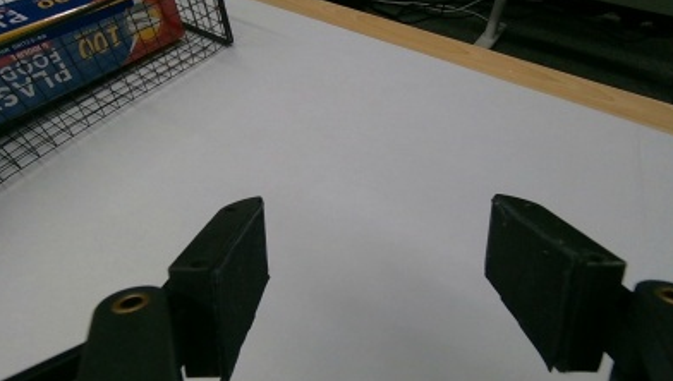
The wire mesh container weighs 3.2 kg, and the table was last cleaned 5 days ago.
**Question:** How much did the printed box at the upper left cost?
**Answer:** I can't tell from the photo how much the box cost.

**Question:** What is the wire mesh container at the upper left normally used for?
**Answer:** Holding and storing items

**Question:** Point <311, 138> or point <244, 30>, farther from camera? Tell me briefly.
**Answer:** Of point <311, 138> and point <244, 30>, the one sitting further away is point <244, 30>.

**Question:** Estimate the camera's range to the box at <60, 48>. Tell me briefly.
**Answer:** The box at <60, 48> lies at roughly 29.3 cm from the camera.

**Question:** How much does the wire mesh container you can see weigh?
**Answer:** The wire mesh container weighs 3.2 kg.

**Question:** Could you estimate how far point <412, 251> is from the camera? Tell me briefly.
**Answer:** From where the picture was taken, point <412, 251> is about 22.5 cm away.

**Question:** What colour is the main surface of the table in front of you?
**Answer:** The main surface of the table is white.

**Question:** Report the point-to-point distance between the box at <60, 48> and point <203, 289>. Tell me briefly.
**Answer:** Taking depth into account, the box at <60, 48> and point <203, 289> are 32.2 cm apart.

